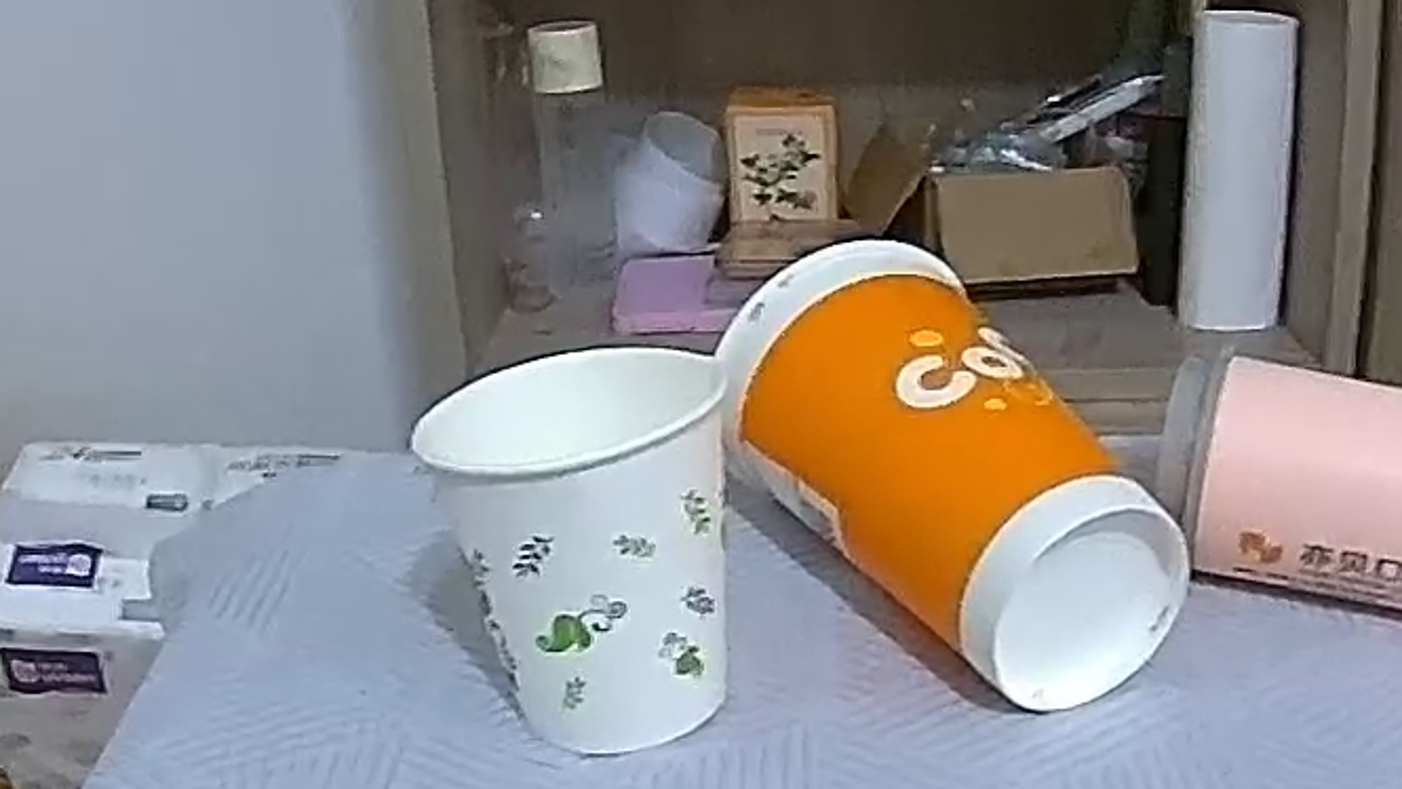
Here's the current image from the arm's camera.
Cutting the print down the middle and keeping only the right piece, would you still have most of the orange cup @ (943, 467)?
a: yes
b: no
a
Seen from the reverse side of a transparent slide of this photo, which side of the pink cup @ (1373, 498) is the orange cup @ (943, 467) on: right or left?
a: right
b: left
a
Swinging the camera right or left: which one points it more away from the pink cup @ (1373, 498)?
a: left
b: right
a
